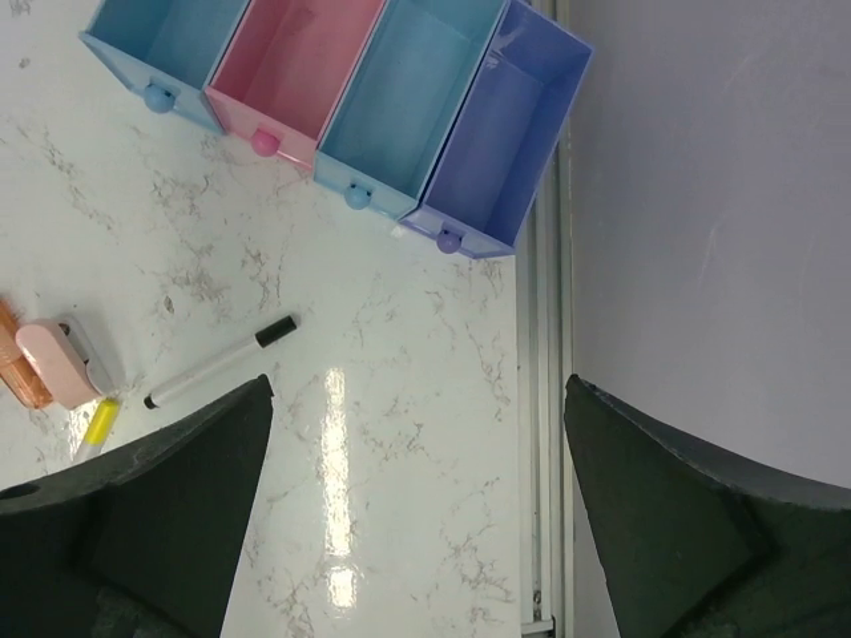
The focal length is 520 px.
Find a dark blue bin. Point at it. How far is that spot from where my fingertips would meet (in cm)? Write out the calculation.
Where the fingertips would meet: at (416, 393), depth ≈ 14.9 cm
Dark blue bin: at (480, 196), depth ≈ 43.3 cm
Ahead = object depth - fingertip depth = 43.3 - 14.9 = 28.4 cm
Right of the fingertips ≈ 5.0 cm
Down from the fingertips ≈ -12.4 cm
Distance = sqrt(ahead^2 + right^2 + down^2) = sqrt(28.4^2 + 5.0^2 + (-12.4)^2) = 31.4 cm
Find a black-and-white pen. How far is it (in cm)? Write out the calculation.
Location: (164, 392)
Edges: (145, 404), (295, 320)
Apparent size = sqrt((295 - 145)^2 + (404 - 320)^2) = 172 px
True size ≈ 12.5 cm
Distance = focal length * true size / apparent size = 520 * 12.5 / 172 = 37.8 cm
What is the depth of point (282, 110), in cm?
39.7
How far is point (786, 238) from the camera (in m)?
0.271
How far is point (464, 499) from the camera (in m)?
0.443
